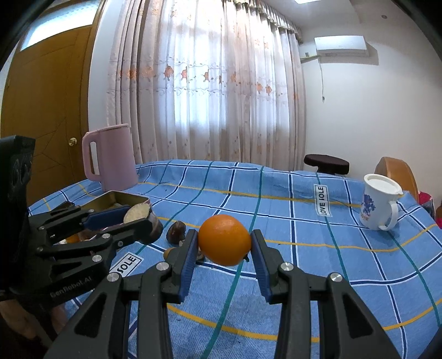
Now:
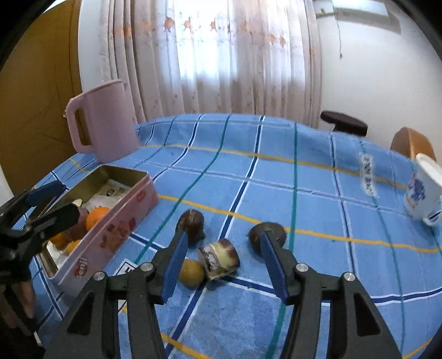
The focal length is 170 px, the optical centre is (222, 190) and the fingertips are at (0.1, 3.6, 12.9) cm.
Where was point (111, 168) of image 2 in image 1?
[119, 194]
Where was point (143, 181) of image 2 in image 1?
[145, 203]
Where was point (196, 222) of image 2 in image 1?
[180, 226]
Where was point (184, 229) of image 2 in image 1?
[172, 232]
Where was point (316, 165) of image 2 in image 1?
[276, 197]
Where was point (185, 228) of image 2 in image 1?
[173, 231]
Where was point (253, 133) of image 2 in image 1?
[228, 176]
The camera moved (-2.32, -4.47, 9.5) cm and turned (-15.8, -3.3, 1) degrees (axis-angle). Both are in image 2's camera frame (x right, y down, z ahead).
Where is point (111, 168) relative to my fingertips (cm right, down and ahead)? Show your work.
In image 1: (119, 194)
Lens distortion: too large to triangulate
Estimated depth: about 26.1 cm
Right of the camera: about -20.3 cm
Down from the camera: about -4.0 cm
From the fingertips = (right, down, depth) - fingertips = (-20.3, -4.0, 26.1) - (0.1, 3.6, 12.9) = (-20.4, -7.6, 13.2) cm
If I closed now, would that point be between the fingertips? no
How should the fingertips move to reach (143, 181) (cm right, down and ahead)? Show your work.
In image 1: (145, 203)
Lens distortion: too large to triangulate
Estimated depth: about 20.8 cm
Right of the camera: about -10.6 cm
Down from the camera: about -1.2 cm
From the fingertips = (right, down, depth) - fingertips = (-10.6, -1.2, 20.8) - (0.1, 3.6, 12.9) = (-10.7, -4.8, 7.9) cm
If I closed now, would that point be between the fingertips? no
